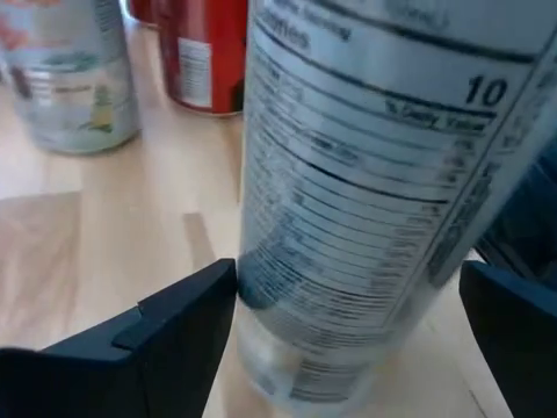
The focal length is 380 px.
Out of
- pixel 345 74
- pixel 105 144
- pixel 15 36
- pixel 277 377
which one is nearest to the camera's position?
pixel 345 74

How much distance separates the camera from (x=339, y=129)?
0.176 ft

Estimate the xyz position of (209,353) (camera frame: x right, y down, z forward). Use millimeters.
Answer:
(-16, 33, 88)

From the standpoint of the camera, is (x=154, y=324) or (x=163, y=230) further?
(x=163, y=230)

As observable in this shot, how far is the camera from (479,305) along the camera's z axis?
3.54 inches

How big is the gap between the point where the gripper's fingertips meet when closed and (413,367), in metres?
0.07

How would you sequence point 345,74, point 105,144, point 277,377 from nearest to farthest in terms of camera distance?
point 345,74
point 277,377
point 105,144

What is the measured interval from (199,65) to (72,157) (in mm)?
84

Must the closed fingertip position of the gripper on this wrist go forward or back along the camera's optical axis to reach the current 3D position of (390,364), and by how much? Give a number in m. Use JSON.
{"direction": "forward", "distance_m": 0.036}

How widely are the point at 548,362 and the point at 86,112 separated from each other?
0.21 metres

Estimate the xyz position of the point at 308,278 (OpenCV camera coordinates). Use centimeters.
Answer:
(0.6, 1.4, 7.6)

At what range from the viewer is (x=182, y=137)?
23.1cm

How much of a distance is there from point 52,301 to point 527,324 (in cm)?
15.7

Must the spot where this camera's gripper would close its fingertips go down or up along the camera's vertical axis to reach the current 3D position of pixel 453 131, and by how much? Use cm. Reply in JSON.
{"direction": "up", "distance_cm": 3.1}

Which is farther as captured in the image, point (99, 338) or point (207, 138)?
point (207, 138)

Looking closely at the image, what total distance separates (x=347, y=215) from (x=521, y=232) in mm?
524

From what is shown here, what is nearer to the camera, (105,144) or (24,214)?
(24,214)

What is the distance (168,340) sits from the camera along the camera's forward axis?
0.07 m

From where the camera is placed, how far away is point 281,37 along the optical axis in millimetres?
53

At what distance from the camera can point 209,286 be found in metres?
0.09

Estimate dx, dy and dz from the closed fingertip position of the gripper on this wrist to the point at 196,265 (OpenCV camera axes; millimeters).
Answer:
(-56, 5, 60)

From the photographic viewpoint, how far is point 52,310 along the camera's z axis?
14.7 cm

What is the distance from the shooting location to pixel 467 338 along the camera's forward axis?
0.15 metres

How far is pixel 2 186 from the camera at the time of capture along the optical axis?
18.7 cm

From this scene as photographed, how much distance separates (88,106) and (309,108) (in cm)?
17.3

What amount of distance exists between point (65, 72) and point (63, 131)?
32mm

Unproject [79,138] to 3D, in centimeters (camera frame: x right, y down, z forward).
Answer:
(-10.2, -3.6, 20.4)
